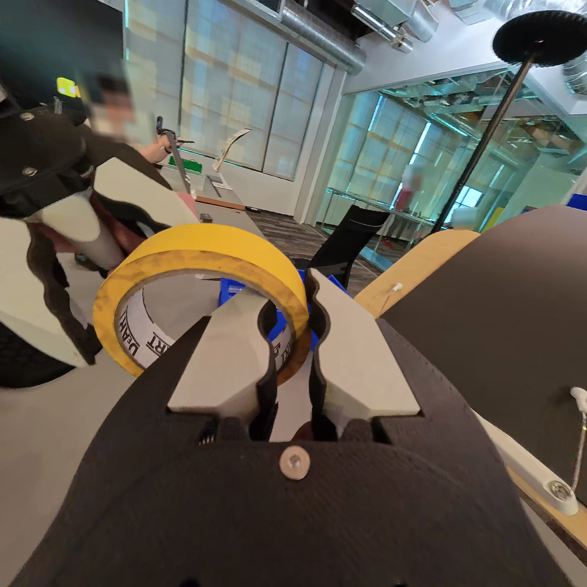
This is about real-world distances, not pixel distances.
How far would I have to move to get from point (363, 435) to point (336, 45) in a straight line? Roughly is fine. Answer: Approx. 206 inches.
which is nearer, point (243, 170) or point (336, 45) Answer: Point (336, 45).
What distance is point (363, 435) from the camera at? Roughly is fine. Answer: Approx. 2 inches.
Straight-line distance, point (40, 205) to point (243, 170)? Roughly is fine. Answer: Approx. 204 inches.
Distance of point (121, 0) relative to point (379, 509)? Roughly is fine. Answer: Approx. 212 inches.
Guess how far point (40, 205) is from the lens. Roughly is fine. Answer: Approx. 6 inches.
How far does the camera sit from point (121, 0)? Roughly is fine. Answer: Approx. 124 inches.
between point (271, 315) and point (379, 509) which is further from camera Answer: Point (271, 315).
